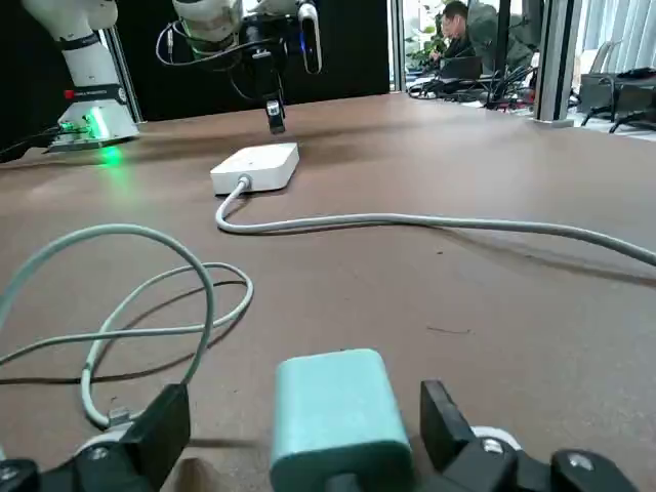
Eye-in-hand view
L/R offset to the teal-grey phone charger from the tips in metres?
0.011 metres right
